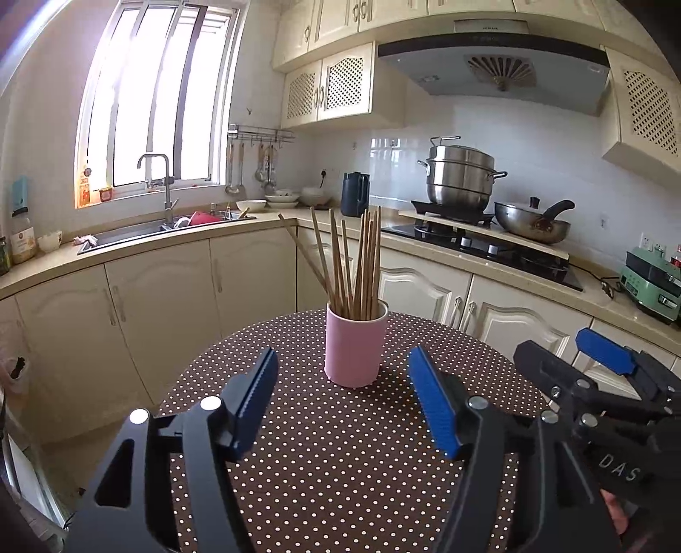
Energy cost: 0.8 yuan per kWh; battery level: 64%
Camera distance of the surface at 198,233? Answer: Roughly 34.3 inches from the viewpoint.
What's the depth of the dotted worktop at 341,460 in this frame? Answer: Its depth is about 9.6 inches.
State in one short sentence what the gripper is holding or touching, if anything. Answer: The gripper isn't holding anything.
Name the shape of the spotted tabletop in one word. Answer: Round
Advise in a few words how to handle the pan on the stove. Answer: Grip it by its black handle.
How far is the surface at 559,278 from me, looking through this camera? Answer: Maybe 27.7 inches.
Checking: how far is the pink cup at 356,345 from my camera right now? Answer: I'd say 13.0 inches.
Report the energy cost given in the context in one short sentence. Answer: The energy cost is 0.8 yuan per kWh.
